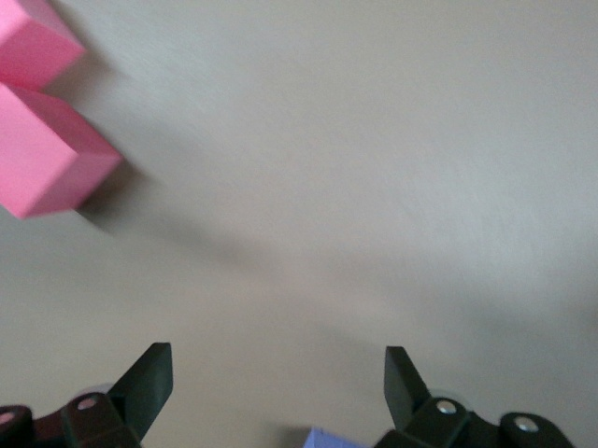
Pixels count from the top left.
<question>camera to the spot at (278, 35) distance pls</question>
<answer>Estimated at 10.6 inches.</answer>
<question>Please tell me the depth of the spot at (371, 34) as seen from the camera.</question>
<answer>It's roughly 10.7 inches from the lens.</answer>
<question>Say the depth of the spot at (482, 301).</question>
<answer>It's 12.0 inches away.</answer>
<question>Now find how far the spot at (481, 268) is from the spot at (482, 301).</question>
<answer>Straight line: 1.2 inches.</answer>
<question>How long would a straight line from the spot at (371, 34) to the spot at (409, 317) be?</question>
<answer>~9.0 inches</answer>
<question>The spot at (448, 348) is how far from the camera?</question>
<answer>12.2 inches or so.</answer>
<question>how far apart the spot at (448, 348) and the spot at (40, 259)</question>
<answer>Just about 13.7 inches.</answer>
<question>Compute the depth of the spot at (481, 268) in camera coordinates.</question>
<answer>11.8 inches from the camera.</answer>
